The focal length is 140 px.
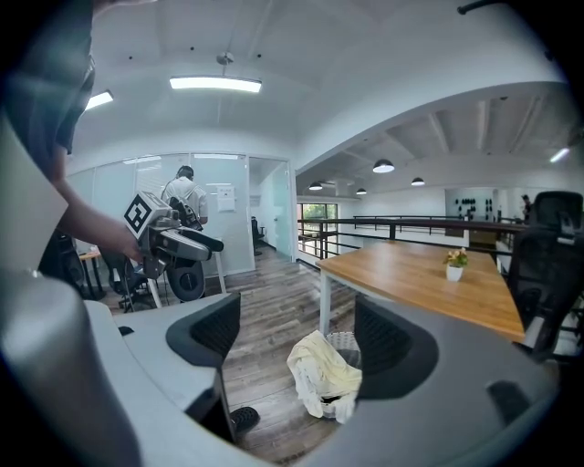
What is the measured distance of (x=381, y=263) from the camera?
2.417 ft

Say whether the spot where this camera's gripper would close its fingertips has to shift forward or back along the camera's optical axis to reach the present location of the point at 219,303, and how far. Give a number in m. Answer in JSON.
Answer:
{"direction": "back", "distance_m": 0.039}

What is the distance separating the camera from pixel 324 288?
830 millimetres

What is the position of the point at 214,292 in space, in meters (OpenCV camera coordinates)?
(-1.194, 0.929, 1.813)

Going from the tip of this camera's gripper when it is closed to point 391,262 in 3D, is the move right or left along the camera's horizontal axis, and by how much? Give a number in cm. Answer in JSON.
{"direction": "right", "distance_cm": 60.2}

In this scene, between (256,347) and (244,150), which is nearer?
(256,347)

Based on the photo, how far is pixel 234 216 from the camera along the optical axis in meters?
2.541

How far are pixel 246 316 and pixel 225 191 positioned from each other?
2.149 metres

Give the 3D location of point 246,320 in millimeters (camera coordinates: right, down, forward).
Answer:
(-500, 952, 1268)

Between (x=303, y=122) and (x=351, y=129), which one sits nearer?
(x=351, y=129)

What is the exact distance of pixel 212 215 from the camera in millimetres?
2318

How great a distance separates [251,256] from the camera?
9.037 feet

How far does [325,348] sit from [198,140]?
3311mm

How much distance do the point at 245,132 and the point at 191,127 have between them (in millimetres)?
1099

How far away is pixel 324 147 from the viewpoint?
7.038 feet

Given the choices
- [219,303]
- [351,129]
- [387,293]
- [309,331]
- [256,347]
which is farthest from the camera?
[351,129]

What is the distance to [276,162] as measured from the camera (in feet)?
10.437

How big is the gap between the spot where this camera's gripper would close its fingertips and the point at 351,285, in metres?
0.645

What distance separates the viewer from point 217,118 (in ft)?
6.824

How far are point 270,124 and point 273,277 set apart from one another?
3217 millimetres

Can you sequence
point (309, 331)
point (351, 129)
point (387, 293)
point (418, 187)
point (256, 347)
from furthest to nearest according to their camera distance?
1. point (418, 187)
2. point (351, 129)
3. point (309, 331)
4. point (256, 347)
5. point (387, 293)

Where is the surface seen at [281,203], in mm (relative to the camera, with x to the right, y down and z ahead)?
(-319, -690, 3456)

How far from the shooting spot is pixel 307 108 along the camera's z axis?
2320mm

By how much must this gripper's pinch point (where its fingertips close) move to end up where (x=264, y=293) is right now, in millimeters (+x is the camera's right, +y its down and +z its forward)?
(-419, 837, 1735)

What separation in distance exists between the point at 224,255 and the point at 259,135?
258.9 cm

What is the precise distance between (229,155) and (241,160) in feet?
0.823

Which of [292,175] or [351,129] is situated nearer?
[351,129]
